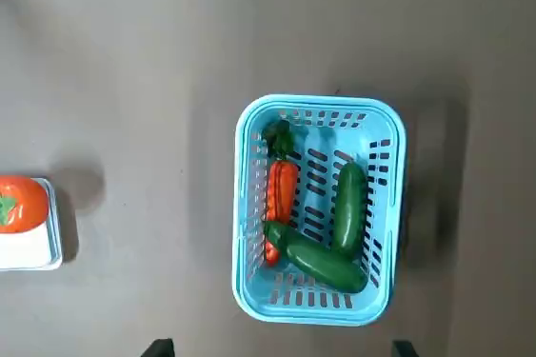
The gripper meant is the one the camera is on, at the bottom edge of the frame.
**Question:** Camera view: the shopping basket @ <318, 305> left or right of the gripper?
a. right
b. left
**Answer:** a. right

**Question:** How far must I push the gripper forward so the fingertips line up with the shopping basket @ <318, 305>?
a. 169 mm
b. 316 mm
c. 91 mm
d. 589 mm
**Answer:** b. 316 mm

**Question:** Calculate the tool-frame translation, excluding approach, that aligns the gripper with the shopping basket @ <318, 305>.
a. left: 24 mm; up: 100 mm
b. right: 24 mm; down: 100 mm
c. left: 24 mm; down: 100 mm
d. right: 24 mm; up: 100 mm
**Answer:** b. right: 24 mm; down: 100 mm

